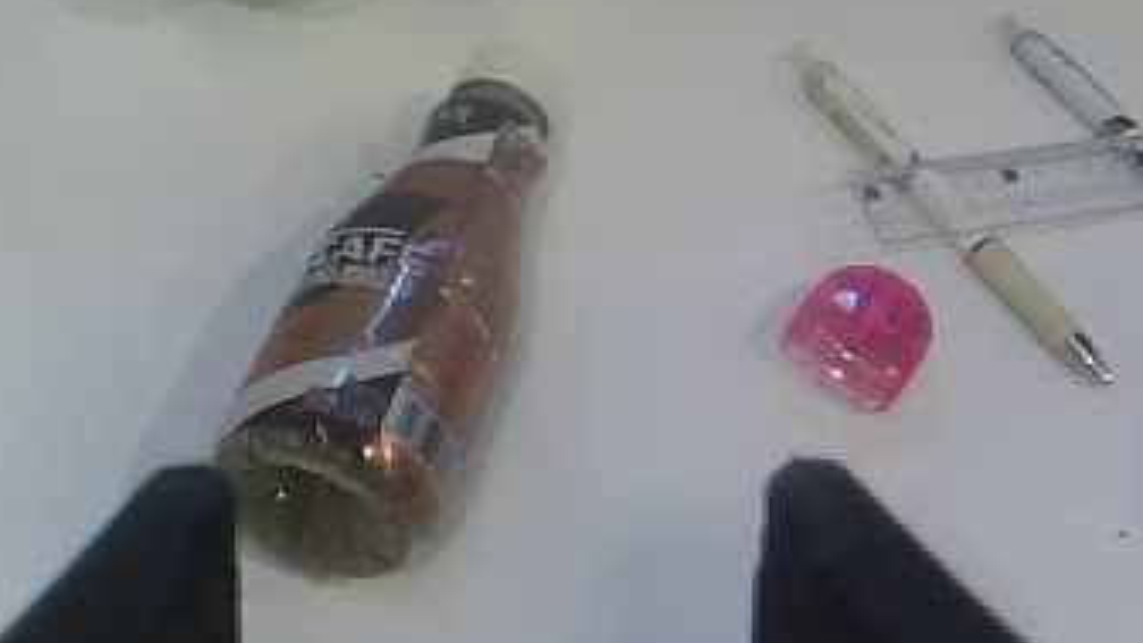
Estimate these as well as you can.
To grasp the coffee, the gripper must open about 5.9 cm.
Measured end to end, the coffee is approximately 14.9 cm.
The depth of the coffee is 40.6 cm.
